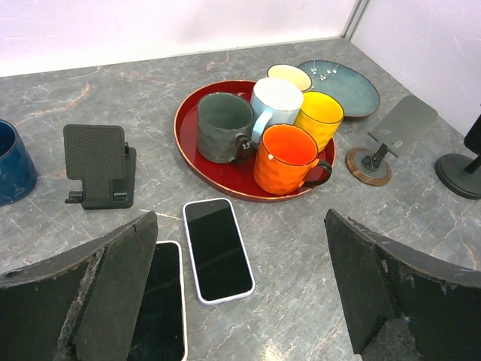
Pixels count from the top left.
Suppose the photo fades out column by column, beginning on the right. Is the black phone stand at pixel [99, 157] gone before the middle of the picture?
no
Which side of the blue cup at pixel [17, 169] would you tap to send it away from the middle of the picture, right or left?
right
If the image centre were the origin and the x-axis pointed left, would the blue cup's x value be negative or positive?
positive
